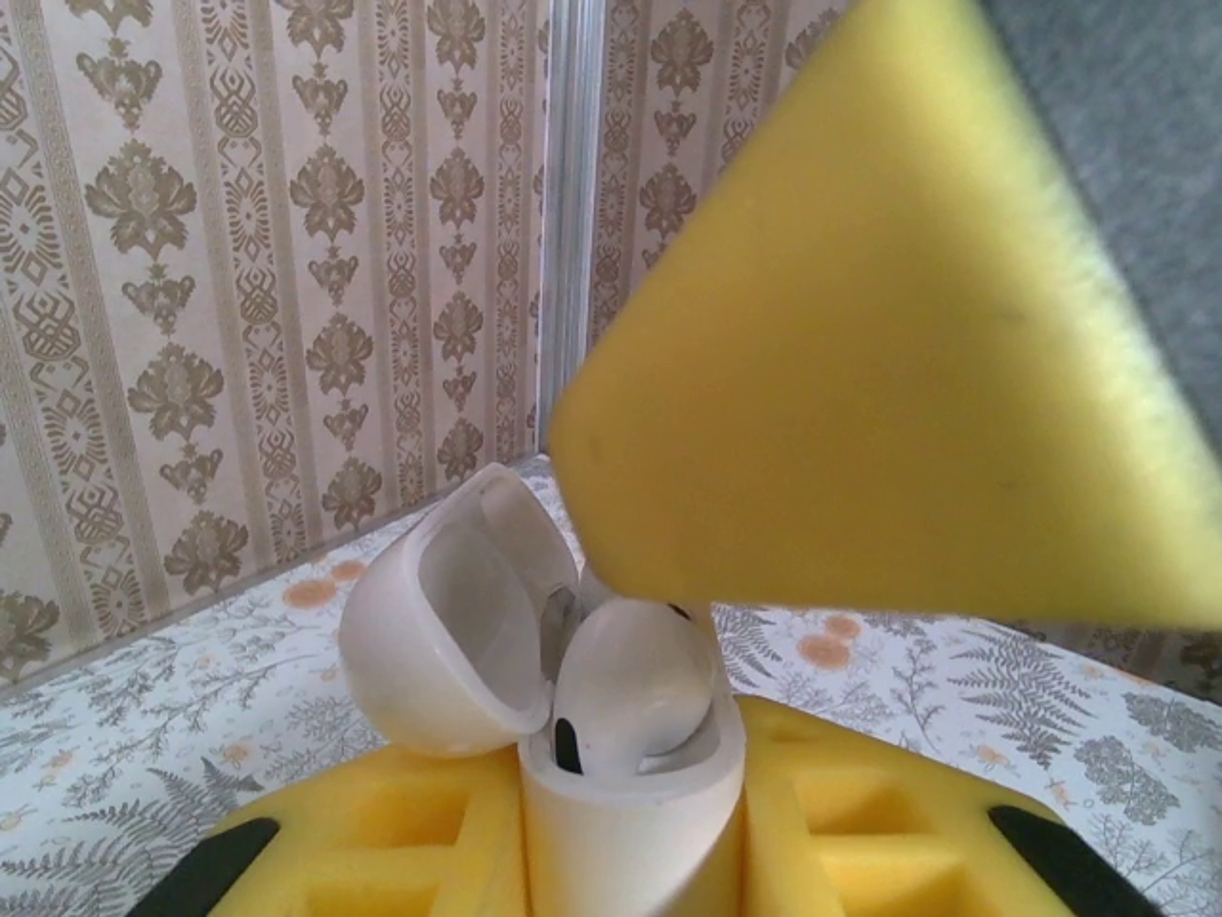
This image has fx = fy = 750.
Prompt: A vertical line sweeps across the photo from right to left. Which does it reach last, the lid or the earbud at (x=640, y=679)?
Response: The lid.

Prompt: The gripper is over the earbud at (x=640, y=679) and must go to the lid. Which way across the image should it move, right or left?
Response: Left.

